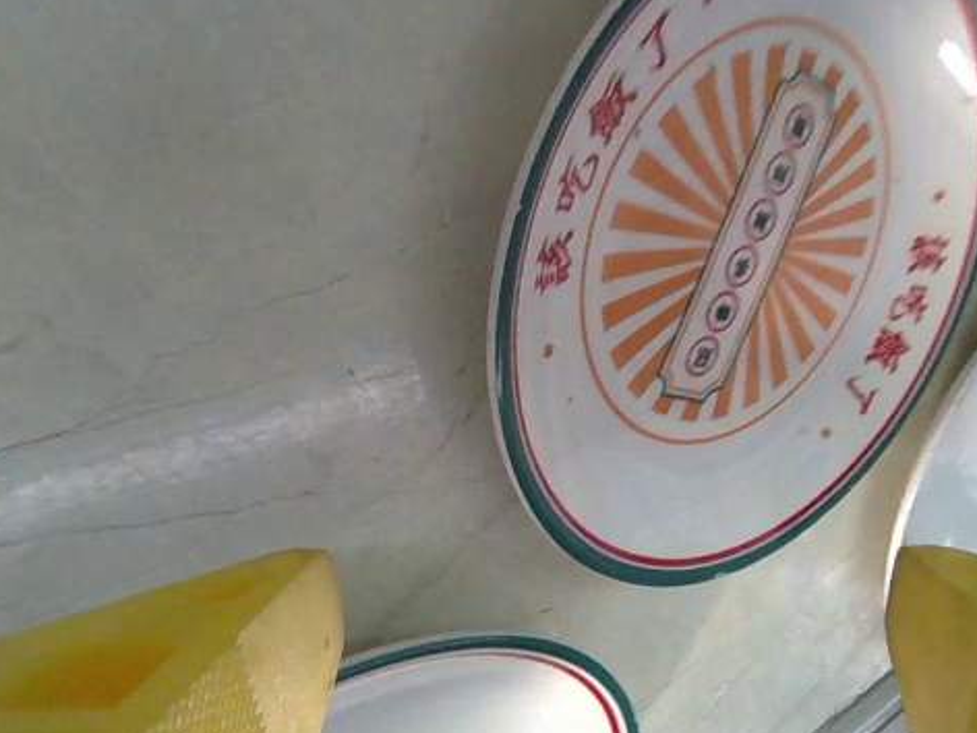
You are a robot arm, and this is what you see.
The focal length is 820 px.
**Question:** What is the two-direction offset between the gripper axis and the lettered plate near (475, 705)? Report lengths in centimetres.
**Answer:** left by 3.3 and down by 10.9

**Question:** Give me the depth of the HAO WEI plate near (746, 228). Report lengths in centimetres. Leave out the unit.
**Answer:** 20.7

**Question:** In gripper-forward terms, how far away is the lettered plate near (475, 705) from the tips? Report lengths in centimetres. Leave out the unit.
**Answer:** 6.6

